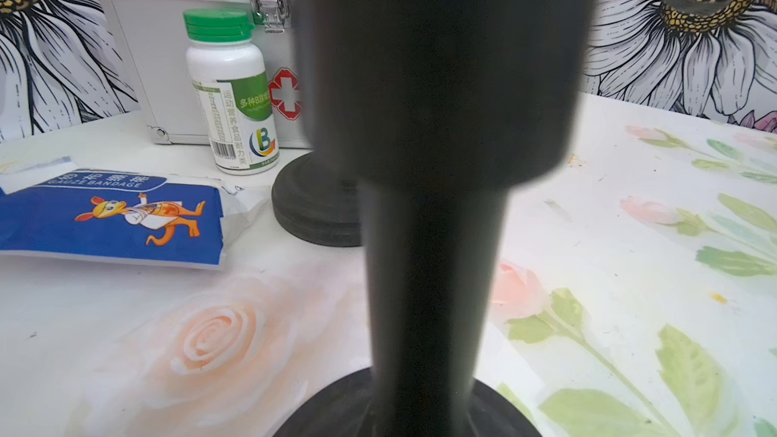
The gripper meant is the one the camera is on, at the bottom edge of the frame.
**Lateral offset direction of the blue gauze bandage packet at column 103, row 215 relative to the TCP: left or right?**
Left.

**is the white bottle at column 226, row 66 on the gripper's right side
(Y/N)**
N.

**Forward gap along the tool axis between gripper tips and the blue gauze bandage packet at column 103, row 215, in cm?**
Approx. 10.0 centimeters.

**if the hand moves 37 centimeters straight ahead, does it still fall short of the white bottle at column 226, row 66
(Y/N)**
N.

